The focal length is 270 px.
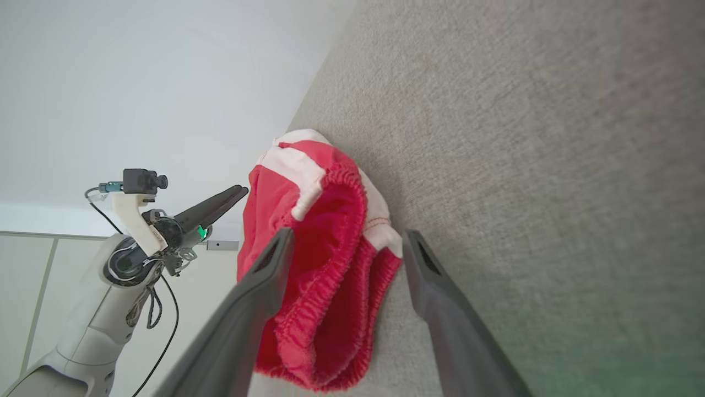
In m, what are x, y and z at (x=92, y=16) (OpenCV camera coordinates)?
(-0.423, -0.300, 0.419)

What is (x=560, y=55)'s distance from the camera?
77 millimetres

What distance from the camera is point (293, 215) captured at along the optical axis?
0.12m

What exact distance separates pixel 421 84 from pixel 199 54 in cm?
54.8

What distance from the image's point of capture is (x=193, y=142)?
0.74 m

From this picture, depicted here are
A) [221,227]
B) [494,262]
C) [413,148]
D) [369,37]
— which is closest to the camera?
[494,262]

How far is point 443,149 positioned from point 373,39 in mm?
111

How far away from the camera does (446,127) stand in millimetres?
111

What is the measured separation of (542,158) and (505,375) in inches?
2.33

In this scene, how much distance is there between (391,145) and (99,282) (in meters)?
0.38

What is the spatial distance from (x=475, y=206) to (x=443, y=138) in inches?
1.26

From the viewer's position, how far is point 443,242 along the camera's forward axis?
0.11 metres

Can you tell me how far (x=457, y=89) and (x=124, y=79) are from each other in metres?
0.69

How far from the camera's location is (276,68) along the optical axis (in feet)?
1.83

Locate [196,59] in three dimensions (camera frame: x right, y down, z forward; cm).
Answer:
(-29.8, -27.1, 52.0)

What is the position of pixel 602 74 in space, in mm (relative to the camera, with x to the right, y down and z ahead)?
(66, -33, 68)

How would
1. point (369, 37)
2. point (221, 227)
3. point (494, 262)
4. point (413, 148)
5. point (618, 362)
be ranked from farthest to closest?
1. point (221, 227)
2. point (369, 37)
3. point (413, 148)
4. point (494, 262)
5. point (618, 362)

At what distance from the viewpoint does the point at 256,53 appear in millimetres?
522

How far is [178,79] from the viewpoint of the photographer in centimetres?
55.5

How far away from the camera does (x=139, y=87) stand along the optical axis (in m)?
0.56

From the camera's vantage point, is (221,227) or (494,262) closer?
(494,262)
